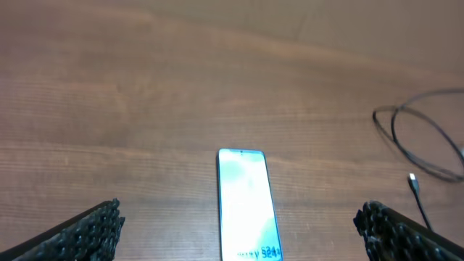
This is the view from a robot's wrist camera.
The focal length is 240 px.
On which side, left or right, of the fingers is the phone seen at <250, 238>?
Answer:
Right for the phone seen at <250, 238>.
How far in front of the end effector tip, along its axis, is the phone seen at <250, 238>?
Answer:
About 0.134 metres.
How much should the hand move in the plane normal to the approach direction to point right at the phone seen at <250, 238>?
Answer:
Move the gripper 0.023 metres to the right and 0.178 metres down.
